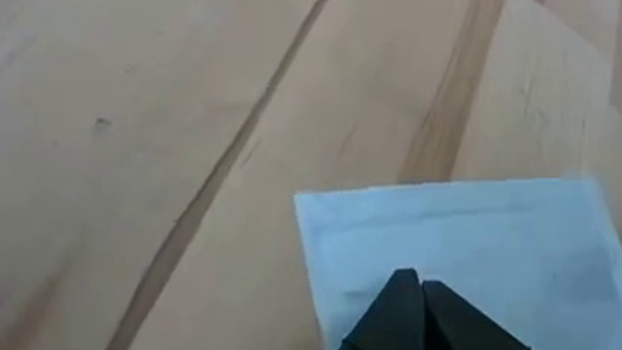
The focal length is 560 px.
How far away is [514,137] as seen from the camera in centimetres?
13.6

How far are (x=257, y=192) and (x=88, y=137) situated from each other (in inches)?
1.26

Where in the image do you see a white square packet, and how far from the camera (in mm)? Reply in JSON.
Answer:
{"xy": [509, 243], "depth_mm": 124}

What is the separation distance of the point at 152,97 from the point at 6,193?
3.1cm

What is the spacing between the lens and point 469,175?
5.03 inches

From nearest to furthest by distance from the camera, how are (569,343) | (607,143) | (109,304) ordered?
(109,304), (569,343), (607,143)

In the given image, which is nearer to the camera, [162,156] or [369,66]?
[162,156]

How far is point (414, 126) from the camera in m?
0.129

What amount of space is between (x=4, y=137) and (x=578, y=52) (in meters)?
0.142

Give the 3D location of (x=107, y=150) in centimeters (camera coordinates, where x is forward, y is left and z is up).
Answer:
(10.7, 3.7, 0.4)

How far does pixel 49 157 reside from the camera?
4.07 inches

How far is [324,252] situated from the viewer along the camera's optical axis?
0.111 m

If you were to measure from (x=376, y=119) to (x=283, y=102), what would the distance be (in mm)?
21

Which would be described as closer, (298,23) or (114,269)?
(114,269)

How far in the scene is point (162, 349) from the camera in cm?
9.7

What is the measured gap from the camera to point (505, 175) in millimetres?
130

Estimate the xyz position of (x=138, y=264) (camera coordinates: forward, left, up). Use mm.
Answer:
(101, 30, -16)

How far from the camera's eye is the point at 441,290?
9.8 cm
